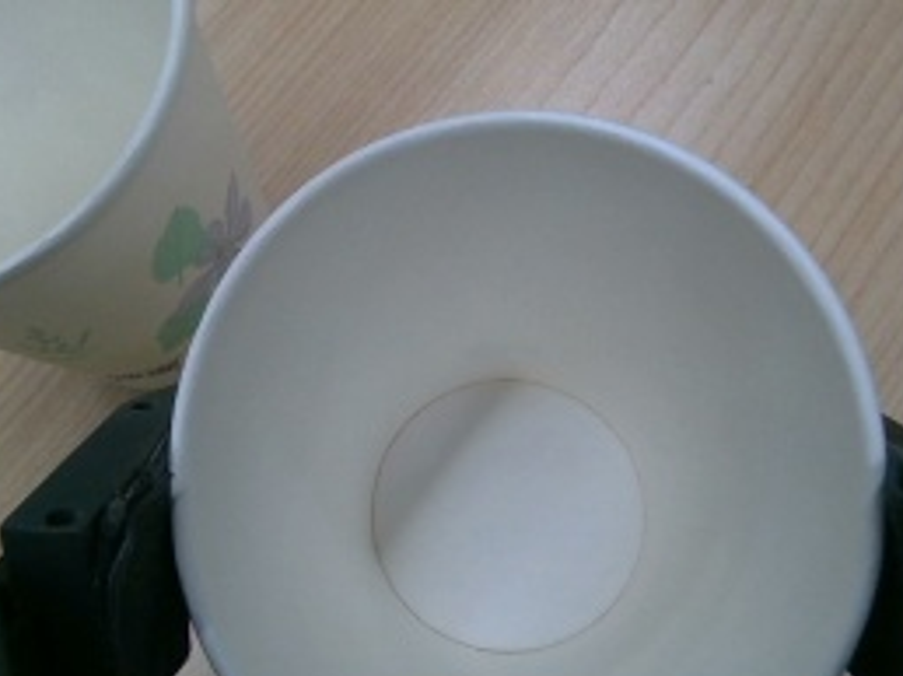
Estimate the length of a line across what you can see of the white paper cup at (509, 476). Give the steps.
Physical size ≈ 7.3 cm
Opposite edges: (176, 476), (880, 476)
Apparent size = 880 - 176 = 704 px
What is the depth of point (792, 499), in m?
0.09
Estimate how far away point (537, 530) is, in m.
0.14
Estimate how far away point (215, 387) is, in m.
0.09
